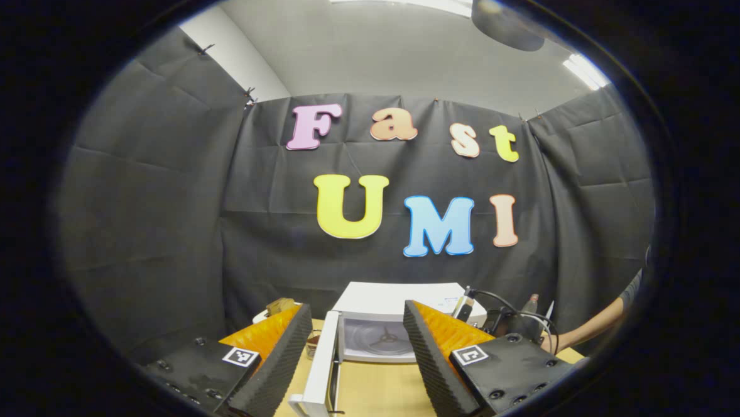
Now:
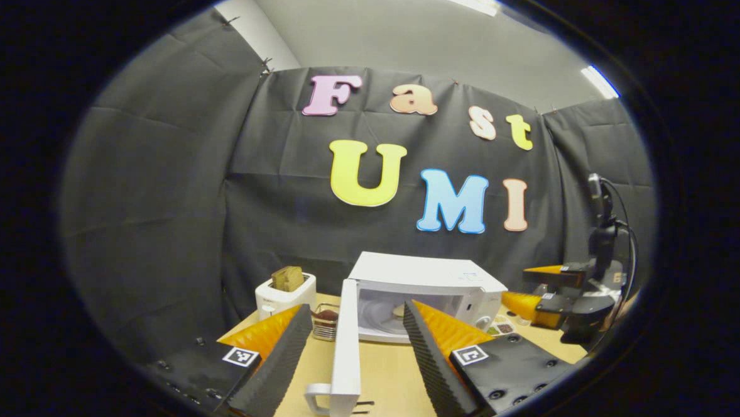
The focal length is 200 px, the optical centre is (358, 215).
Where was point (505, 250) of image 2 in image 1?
[496, 266]
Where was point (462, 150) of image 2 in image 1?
[445, 171]
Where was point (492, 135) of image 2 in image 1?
[475, 152]
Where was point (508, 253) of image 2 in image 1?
[500, 269]
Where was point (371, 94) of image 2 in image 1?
[351, 122]
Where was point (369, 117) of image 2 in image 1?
[350, 148]
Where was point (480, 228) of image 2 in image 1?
[469, 248]
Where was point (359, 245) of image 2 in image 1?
[349, 275]
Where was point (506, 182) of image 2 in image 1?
[492, 198]
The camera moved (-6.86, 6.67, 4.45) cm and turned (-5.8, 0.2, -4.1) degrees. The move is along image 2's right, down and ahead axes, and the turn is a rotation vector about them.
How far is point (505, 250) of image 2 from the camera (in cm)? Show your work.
Match in image 1: (496, 266)
Lens distortion: too large to triangulate
Depth ~ 86.8 cm
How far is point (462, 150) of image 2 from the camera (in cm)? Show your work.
Match in image 1: (445, 171)
Lens distortion: too large to triangulate
Depth ~ 91.8 cm
